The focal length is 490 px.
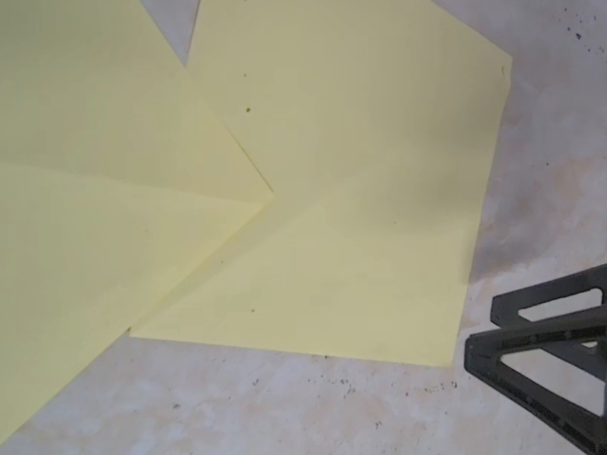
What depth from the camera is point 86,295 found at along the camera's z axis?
20.0 centimetres

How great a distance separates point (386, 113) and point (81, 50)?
5.65 inches

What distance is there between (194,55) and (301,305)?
117 mm

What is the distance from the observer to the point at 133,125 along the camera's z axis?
204 mm

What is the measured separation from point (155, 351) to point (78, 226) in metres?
0.06

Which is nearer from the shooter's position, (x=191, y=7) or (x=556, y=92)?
(x=191, y=7)

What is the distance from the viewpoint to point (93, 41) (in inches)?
7.68

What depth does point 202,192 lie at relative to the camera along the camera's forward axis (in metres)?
0.22

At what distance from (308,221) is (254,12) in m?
0.09

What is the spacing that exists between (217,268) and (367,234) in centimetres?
8.3

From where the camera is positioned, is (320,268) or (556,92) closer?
(320,268)

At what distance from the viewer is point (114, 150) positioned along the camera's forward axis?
20.1 centimetres

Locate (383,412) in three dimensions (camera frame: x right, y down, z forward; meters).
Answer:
(0.047, 0.099, 0.277)

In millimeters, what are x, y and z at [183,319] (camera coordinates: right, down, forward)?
(-50, 38, 218)

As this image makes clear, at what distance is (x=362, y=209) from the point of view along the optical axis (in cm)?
26.0

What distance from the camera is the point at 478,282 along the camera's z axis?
307 millimetres

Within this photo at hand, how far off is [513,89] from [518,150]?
0.121ft

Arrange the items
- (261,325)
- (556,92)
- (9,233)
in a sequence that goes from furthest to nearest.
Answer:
(556,92), (261,325), (9,233)

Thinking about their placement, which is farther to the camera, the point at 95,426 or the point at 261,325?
the point at 261,325

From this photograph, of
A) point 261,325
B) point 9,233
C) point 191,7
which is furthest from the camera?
point 261,325

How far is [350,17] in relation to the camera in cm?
24.7

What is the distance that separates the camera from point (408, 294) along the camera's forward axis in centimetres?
28.0

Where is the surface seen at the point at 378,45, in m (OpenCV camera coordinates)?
(0.041, -0.088, 0.257)
